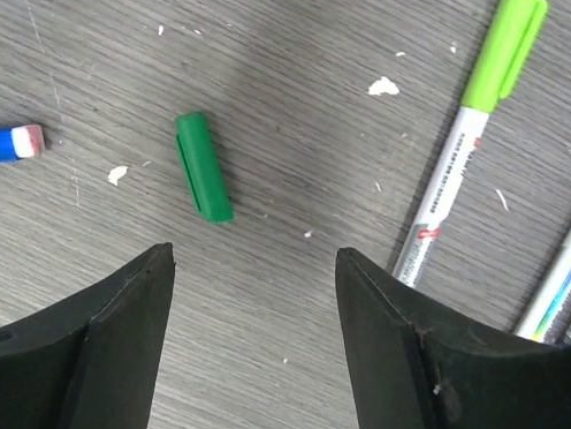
Operator: Which direction, left or right, do you sweep the green cap near x=523, y=8 to get it farther from the gripper, as the camera sees it?
Robot: right
Operator: With pixel columns counted from the left edge, is the green cap near x=523, y=8's column minus the centre column negative or positive?
Robot: positive
